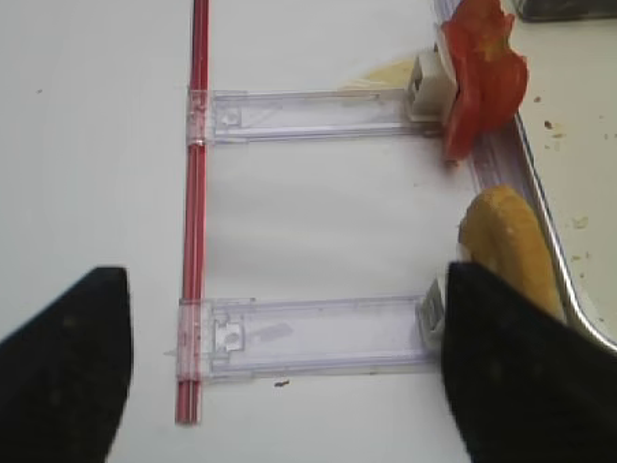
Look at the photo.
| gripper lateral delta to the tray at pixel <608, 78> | Right: 204 mm. |
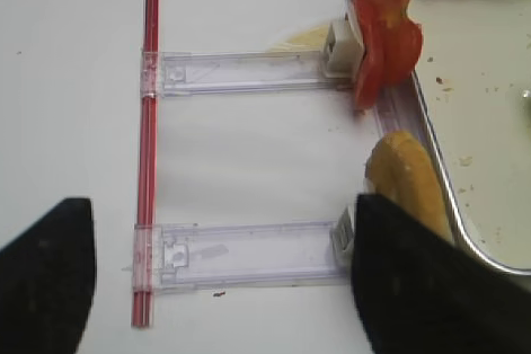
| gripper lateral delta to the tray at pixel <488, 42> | Right: 204 mm. |
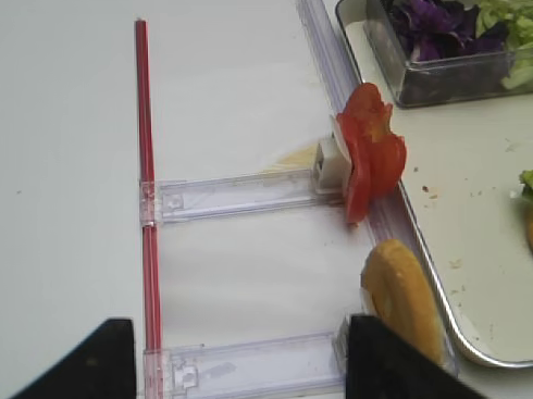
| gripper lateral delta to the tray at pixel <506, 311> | Right: 175 mm. |
